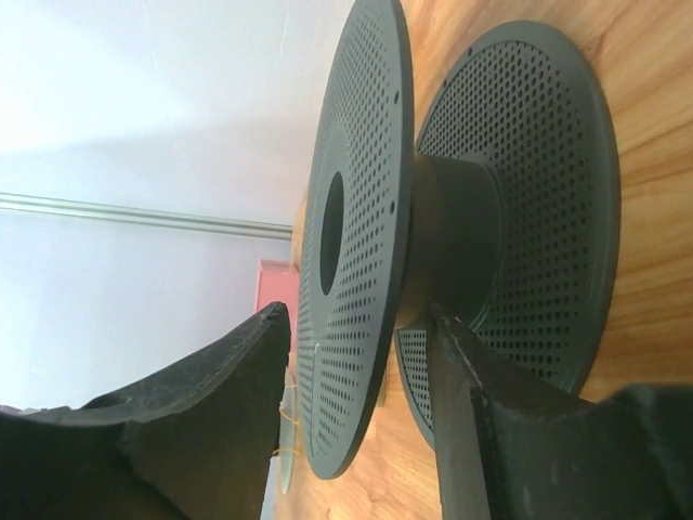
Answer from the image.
What's the distance from my viewpoint to the surface at column 197, row 313? (in mm)
Answer:
1092
What's the distance from my viewpoint to the surface at column 140, row 275? (in mm)
Answer:
1084
What's the distance from my viewpoint to the surface at column 487, row 498? (in mm)
Answer:
64
What's the distance from my viewpoint to the surface at column 544, row 329? (in mm)
Answer:
150
